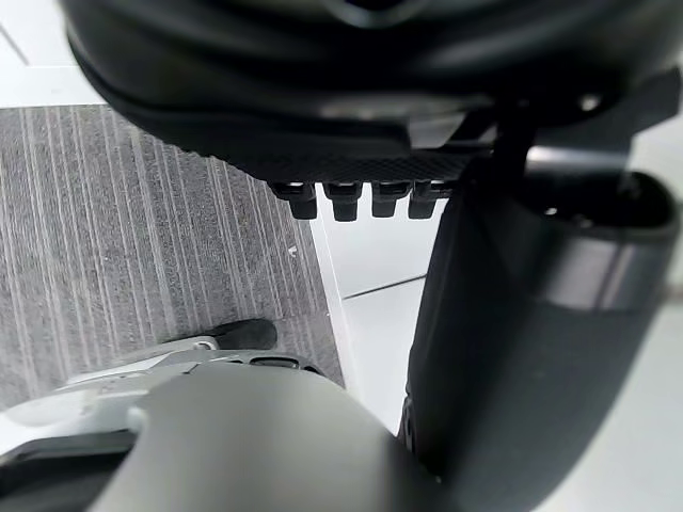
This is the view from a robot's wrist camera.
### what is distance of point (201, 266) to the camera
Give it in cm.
Looks like 55.9cm.

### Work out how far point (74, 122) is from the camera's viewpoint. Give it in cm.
It's 52.8cm away.

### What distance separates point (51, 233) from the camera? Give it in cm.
That's 49.4cm.

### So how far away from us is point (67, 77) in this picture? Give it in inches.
About 19.0in from the camera.

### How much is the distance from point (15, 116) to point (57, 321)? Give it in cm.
Looks like 34.4cm.

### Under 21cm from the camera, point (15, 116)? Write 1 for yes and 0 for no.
0

